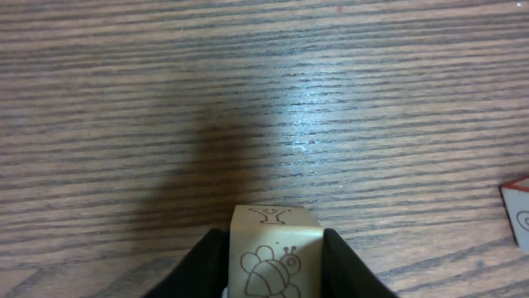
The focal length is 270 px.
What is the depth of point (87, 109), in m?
0.112
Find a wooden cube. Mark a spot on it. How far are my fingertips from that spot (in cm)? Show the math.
Where the fingertips would meet: at (262, 244), depth: about 9.5 cm
Wooden cube: at (276, 233), depth: about 8.5 cm
Ahead = object depth - fingertip depth = 8.5 - 9.5 = -1.0 cm
Right of the fingertips: about 0.5 cm
Down from the fingertips: about -0.7 cm
Straight-line distance = sqrt(ahead^2 + right^2 + down^2) = sqrt((-1.0)^2 + 0.5^2 + (-0.7)^2) = 1.3 cm
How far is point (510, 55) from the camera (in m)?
0.120
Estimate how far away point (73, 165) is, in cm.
11.3
